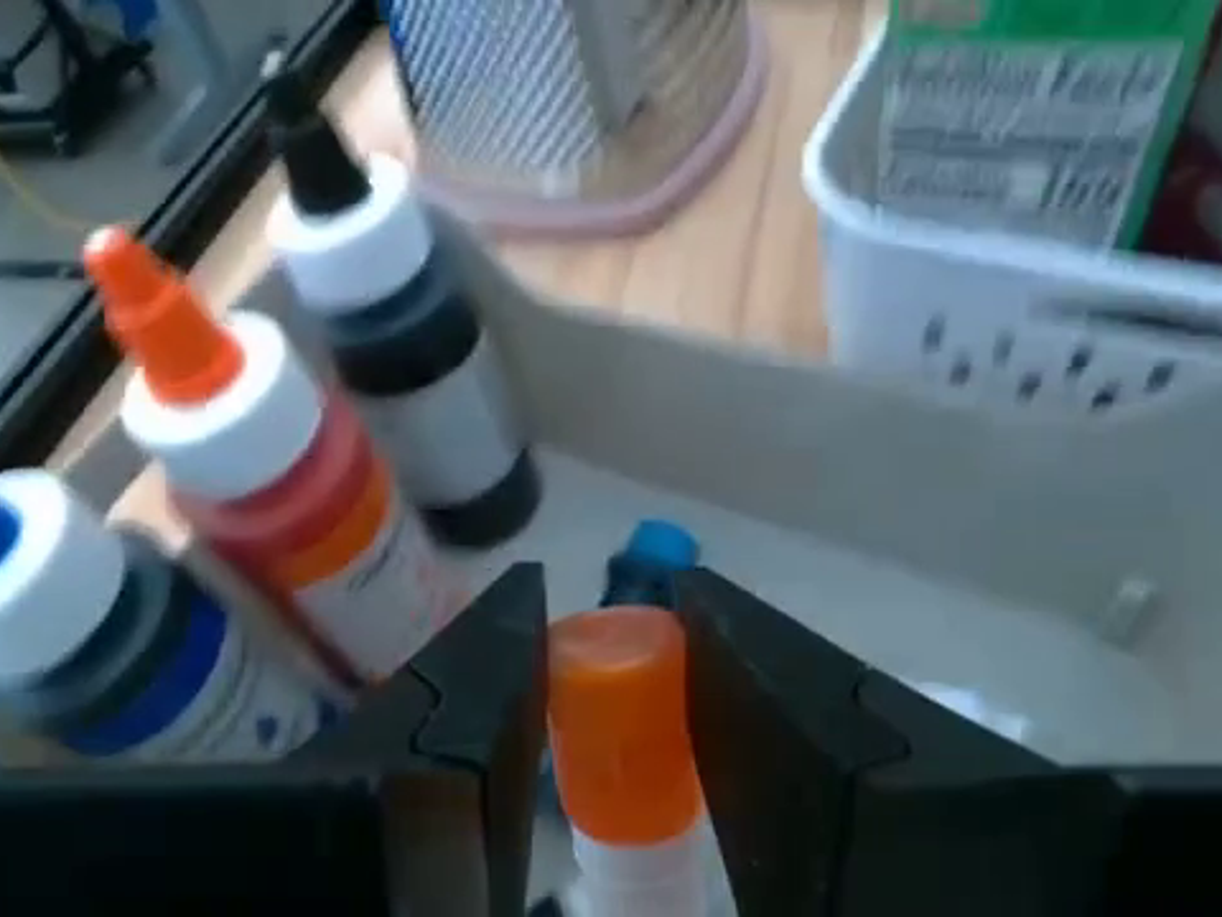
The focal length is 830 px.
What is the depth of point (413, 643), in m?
0.17
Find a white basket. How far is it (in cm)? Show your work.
Location: (1050, 327)
Edges: (802, 169), (1196, 386)
Span in pixels = √((1196 − 802)² + (386 − 169)²) = 450 px
Real span ≈ 6.9 cm
Distance = focal length × real span ÷ span in pixels = 830 × 6.9 ÷ 450 = 12.7 cm
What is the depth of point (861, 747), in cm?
6.1
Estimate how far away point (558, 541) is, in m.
0.21
